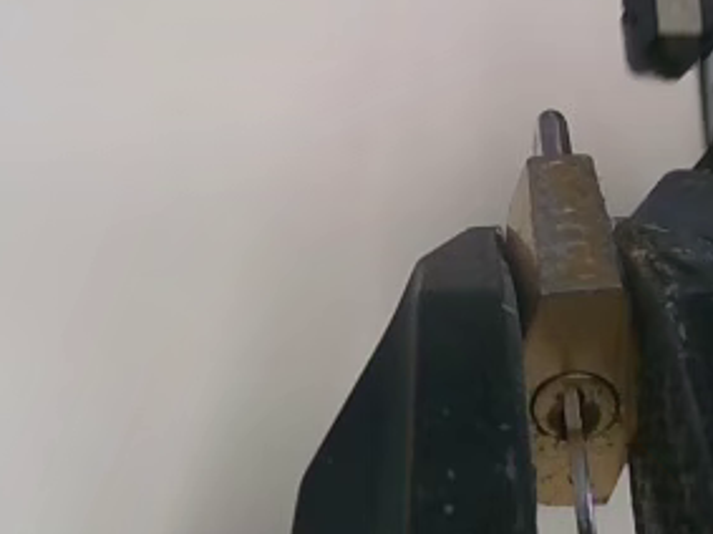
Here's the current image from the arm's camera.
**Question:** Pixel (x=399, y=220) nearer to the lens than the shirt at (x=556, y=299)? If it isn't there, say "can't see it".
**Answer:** can't see it

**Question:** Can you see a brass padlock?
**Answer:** yes

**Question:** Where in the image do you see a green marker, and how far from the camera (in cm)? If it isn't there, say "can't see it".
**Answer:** can't see it

